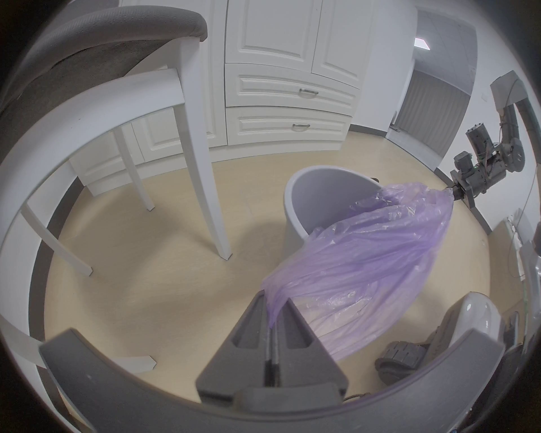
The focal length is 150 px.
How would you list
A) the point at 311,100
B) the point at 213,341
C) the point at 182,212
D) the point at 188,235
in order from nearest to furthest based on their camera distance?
the point at 213,341 < the point at 188,235 < the point at 182,212 < the point at 311,100

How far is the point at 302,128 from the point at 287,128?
0.096 metres

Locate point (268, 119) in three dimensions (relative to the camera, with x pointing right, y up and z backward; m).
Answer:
(-0.010, 0.474, -0.624)

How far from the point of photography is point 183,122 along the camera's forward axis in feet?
0.422

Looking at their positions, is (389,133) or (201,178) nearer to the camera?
(201,178)

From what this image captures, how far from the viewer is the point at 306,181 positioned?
9.86 inches

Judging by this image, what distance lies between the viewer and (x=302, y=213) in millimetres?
305

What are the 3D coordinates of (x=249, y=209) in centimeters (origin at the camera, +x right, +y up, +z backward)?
(-7.2, 2.7, -50.0)

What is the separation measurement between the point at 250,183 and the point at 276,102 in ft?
1.331

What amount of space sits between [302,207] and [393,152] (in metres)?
1.835

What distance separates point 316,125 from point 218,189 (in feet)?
2.157

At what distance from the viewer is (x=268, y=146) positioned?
754mm

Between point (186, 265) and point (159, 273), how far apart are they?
0.272 ft

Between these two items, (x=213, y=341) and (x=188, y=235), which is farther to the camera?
(x=188, y=235)

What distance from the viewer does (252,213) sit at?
488 millimetres

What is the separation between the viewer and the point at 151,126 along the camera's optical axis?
0.430 metres

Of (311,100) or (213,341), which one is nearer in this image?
(213,341)

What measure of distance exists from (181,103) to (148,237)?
17.64 inches

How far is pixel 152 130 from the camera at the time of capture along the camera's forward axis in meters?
0.443

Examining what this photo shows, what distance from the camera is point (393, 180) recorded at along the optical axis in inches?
31.03

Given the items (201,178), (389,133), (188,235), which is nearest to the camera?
(201,178)

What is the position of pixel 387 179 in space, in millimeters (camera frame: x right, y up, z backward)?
(769, 245, -778)

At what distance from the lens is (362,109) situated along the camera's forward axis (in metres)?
1.312
